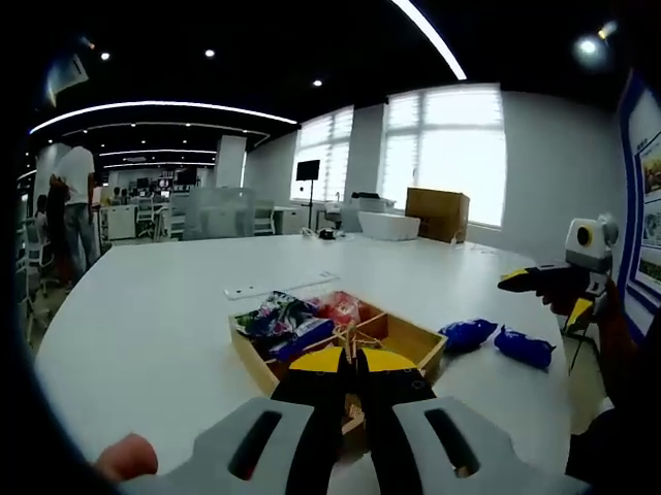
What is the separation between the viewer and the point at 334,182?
3722 millimetres

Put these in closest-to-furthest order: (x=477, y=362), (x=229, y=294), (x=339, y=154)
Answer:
(x=477, y=362) → (x=229, y=294) → (x=339, y=154)

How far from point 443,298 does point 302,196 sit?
4186 millimetres

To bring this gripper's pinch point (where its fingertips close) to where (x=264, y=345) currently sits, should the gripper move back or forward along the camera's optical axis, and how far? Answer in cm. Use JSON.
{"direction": "forward", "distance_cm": 7.6}

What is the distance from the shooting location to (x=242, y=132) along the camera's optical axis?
15.658 feet

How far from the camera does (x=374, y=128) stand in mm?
2934

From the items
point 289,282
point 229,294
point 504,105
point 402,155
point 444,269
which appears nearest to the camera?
point 229,294

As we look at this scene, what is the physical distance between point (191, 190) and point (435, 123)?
8.996ft

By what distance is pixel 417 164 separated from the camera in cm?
257.3

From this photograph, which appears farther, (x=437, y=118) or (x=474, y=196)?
(x=437, y=118)

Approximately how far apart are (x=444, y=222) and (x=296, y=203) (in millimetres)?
3549

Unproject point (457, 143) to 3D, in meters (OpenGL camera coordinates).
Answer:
(1.319, 1.252, -2.152)

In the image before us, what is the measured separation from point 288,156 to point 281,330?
16.928 feet

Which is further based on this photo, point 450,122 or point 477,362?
point 450,122

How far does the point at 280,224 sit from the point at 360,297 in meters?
3.099

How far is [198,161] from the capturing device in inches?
200.81

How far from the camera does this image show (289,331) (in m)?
0.210

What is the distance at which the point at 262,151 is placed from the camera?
5.676 m

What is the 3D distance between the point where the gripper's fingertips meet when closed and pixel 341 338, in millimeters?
128

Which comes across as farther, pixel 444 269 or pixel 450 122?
pixel 450 122

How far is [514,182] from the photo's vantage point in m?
1.715

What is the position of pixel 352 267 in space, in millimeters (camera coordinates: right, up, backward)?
(17, -62, -679)

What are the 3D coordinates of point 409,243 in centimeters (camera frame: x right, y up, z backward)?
(37.2, 2.4, -126.4)

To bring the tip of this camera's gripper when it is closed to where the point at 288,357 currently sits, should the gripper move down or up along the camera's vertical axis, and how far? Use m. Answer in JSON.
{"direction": "down", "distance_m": 0.059}

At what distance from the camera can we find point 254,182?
19.955ft

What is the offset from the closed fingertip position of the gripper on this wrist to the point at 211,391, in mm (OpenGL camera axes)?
(-145, -105, -37)

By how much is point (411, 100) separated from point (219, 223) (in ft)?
9.570
